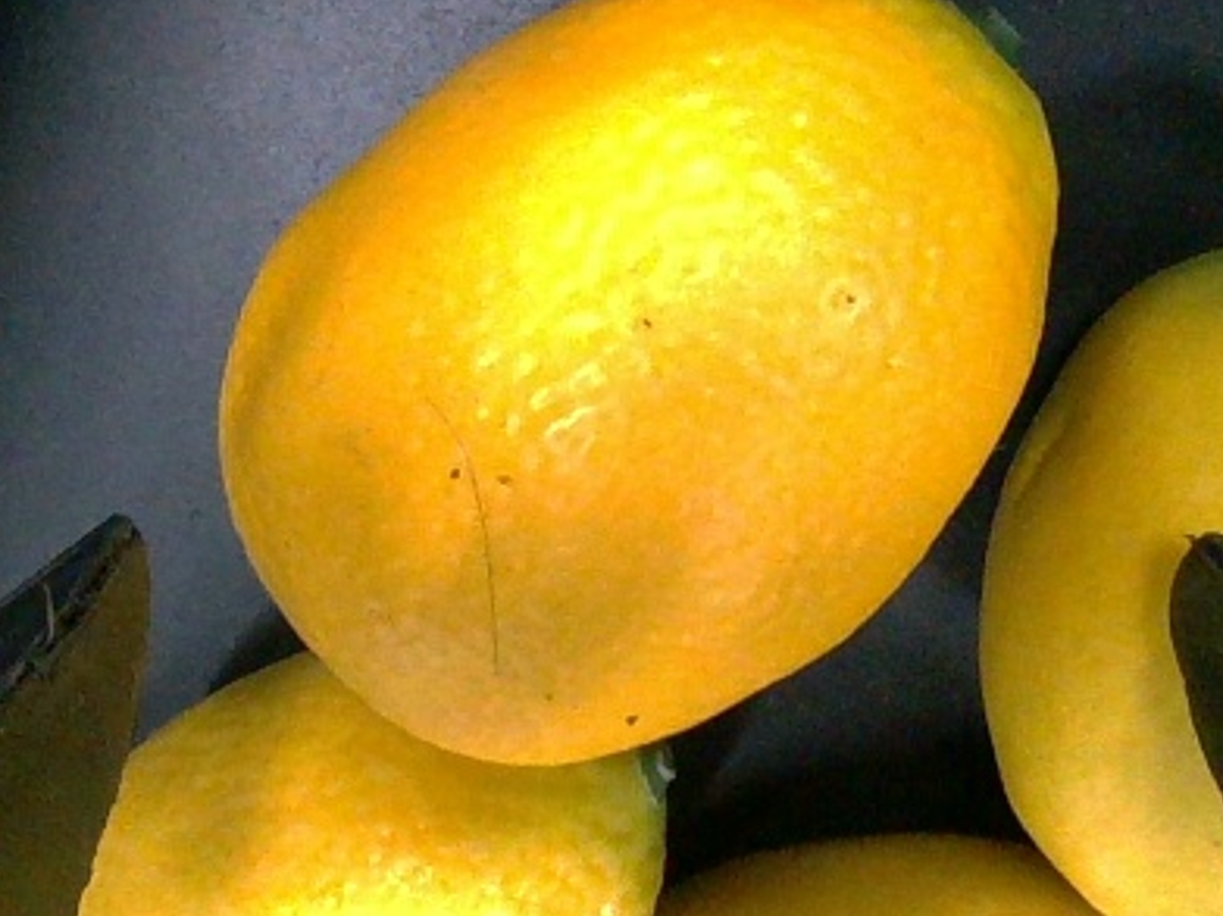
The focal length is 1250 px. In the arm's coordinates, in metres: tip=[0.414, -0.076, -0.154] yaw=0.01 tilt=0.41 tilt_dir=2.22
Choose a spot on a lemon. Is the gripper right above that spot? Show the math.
Lemon: pixel (614, 386)
Where the gripper would land: (656, 572)
Gap right in the picture ≈ -0.003 m
Gap up in the picture ≈ 0.016 m
Picture right, in the arm's axes = (cos(yaw), sin(yaw)) = (cos(0.01), sin(0.01)) = (1.000, 0.010)
Picture up, in the arm's axes = (-sin(yaw), cos(yaw)) = (-0.010, 1.000)
Move = gap right · picture right + gap up · picture up = -0.003 · (1.000, 0.010) + 0.016 · (-0.010, 1.000) = (-0.003, 0.016) m
Goal = tip + move = (0.414, -0.076) + (-0.003, 0.016) = (0.411, -0.060) m
Distance to move = √((-0.003)² + 0.016²) = 0.016 m
Lined up (within 0.02 m)? 0.016 < 0.02, so yes
